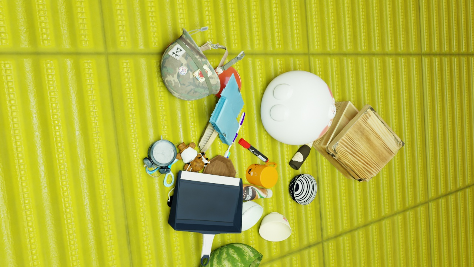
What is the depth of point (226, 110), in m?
1.101
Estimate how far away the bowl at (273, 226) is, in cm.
127.9
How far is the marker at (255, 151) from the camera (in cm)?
126.2
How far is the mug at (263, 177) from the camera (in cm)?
124.3
